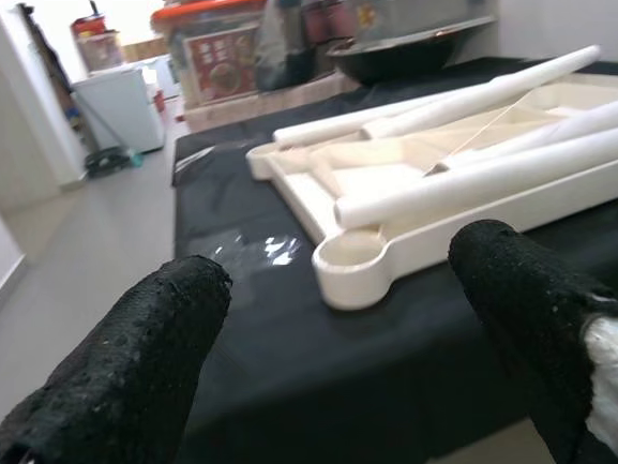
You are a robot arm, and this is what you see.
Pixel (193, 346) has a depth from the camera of 82 mm.
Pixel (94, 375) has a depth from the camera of 60 mm.
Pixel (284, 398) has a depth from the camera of 255 mm.
